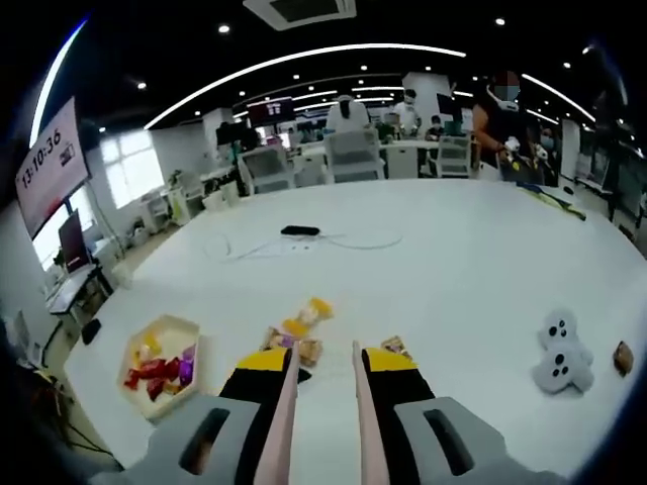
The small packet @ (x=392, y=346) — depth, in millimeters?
255 mm
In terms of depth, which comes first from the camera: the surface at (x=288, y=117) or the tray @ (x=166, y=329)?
The tray @ (x=166, y=329)
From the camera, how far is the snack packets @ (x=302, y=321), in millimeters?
302 mm
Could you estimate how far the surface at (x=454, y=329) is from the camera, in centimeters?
25.5 cm
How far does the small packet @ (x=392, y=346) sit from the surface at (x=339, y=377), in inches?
3.2 in
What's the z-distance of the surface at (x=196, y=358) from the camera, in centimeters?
23.8 cm
